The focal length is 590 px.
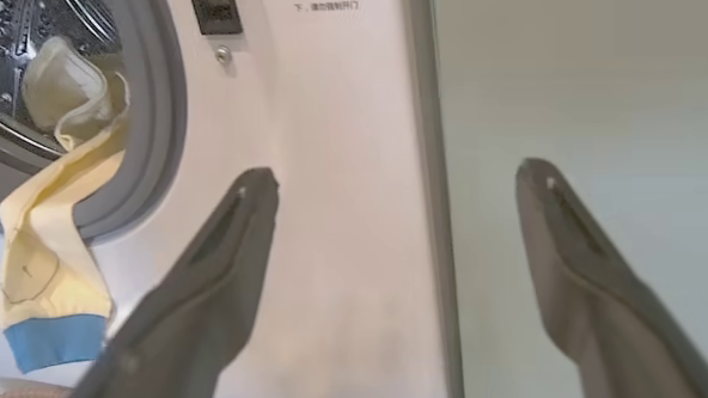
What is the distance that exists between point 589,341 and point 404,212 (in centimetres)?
23.0

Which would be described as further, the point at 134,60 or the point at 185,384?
the point at 134,60

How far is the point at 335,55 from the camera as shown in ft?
0.851

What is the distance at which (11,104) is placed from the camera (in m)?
0.548

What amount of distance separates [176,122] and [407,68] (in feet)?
0.515

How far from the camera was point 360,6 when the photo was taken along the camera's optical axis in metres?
0.240

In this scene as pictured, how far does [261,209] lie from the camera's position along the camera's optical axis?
9.7 cm

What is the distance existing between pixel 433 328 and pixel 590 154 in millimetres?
156

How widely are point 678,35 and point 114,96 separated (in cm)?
47.5

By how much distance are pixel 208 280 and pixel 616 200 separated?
0.758 ft

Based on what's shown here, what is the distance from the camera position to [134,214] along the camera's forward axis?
0.406 m

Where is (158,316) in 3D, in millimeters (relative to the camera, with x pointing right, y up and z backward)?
(-25, -15, -79)

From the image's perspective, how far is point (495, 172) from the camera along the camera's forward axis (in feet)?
0.902

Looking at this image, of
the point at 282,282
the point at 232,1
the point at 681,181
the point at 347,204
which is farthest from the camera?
the point at 282,282

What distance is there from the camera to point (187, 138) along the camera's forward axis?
0.349 meters

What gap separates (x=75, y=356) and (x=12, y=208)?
0.117 metres

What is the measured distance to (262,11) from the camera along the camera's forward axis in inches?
10.83

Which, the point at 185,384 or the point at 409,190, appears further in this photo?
the point at 409,190

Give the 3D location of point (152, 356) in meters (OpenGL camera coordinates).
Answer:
(-0.023, -0.018, -0.074)

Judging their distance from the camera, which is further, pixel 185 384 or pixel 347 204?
pixel 347 204

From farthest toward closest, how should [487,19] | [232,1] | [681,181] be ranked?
[232,1] → [681,181] → [487,19]

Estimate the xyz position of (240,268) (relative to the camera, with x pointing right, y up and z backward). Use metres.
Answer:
(-0.016, -0.010, -0.089)

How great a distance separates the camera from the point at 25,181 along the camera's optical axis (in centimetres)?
48.8
